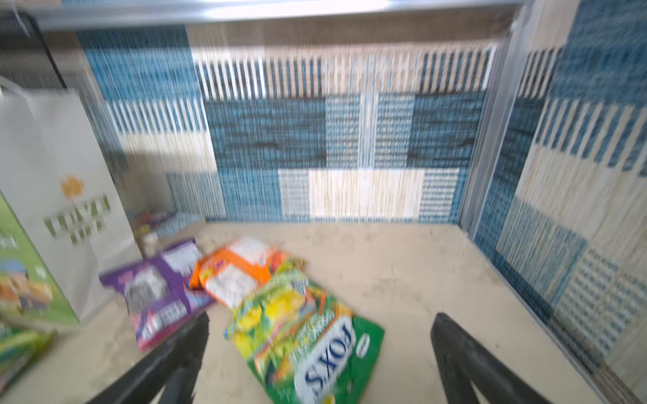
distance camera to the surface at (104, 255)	13.4 inches
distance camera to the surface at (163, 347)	2.8 inches
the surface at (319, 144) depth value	19.3 inches
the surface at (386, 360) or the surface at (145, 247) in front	the surface at (386, 360)
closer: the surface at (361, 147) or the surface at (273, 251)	the surface at (273, 251)
